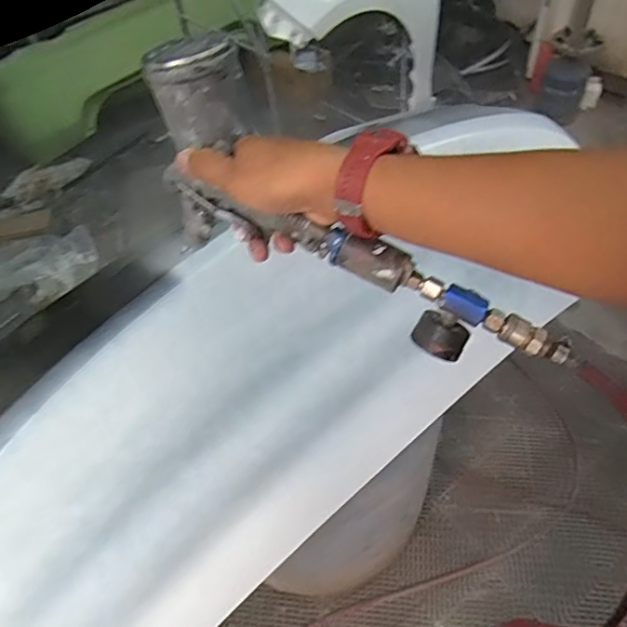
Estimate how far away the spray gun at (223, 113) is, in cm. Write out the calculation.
Endpoints: (196, 34), (561, 364)
Actual size ≈ 41.4 cm
Apparent size = √((561 − 196)² + (364 − 34)²) = 492 px
Focal length ≈ 530 px
Distance from the camera = focal length × actual size ÷ apparent size = 530 × 41.4 ÷ 492 = 44.6 cm
